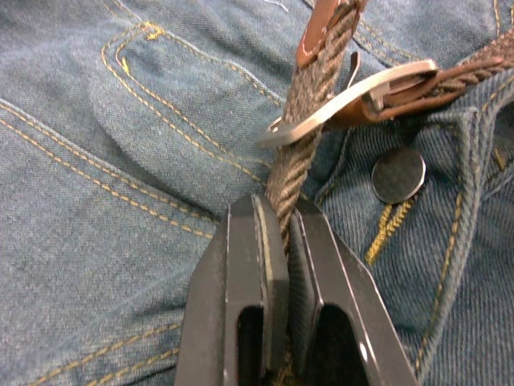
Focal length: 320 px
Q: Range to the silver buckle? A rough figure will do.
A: About 7 cm
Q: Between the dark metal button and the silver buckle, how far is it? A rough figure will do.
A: About 3 cm
